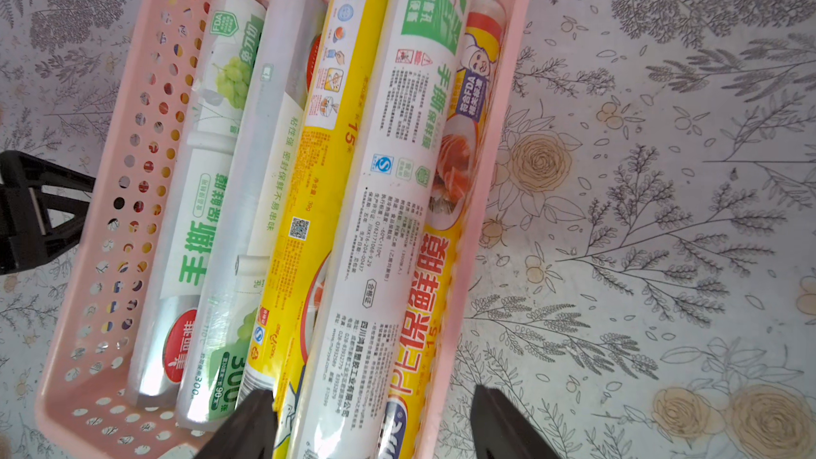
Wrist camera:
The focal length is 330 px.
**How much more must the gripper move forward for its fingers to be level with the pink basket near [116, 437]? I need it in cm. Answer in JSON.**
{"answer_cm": 6.9}

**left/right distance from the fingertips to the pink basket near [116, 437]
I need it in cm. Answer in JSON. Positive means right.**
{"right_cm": -16.8}

